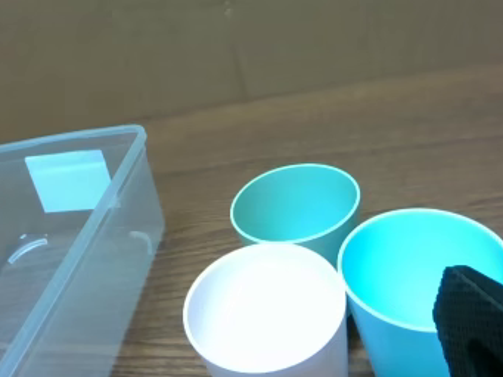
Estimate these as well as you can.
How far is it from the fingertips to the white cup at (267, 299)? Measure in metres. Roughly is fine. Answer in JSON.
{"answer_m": 0.16}
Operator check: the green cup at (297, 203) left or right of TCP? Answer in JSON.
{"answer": "right"}
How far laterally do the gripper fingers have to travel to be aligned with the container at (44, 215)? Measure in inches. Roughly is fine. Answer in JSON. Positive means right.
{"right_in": -6}
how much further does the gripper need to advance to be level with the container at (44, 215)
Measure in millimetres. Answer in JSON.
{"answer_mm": 313}
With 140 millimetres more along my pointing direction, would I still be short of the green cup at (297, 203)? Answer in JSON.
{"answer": true}
